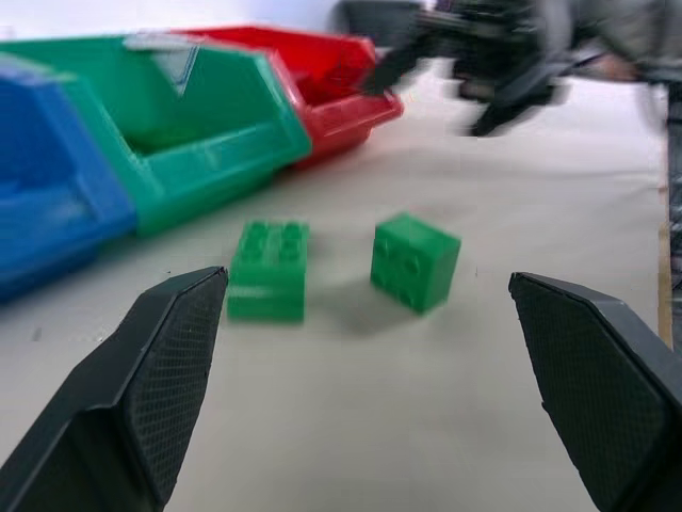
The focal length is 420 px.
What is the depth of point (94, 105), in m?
0.179
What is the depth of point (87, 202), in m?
0.167
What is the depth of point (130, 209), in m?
0.178
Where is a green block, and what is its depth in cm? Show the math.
Position in the image: (416, 255)
Edge pixels: (374, 244), (451, 281)
Size in the image = √((451 − 374)² + (281 − 244)²) = 85 px
Actual size ≈ 3.7 cm
Depth = focal length × actual size / size in the image = 420 × 3.7 / 85 = 18.3 cm
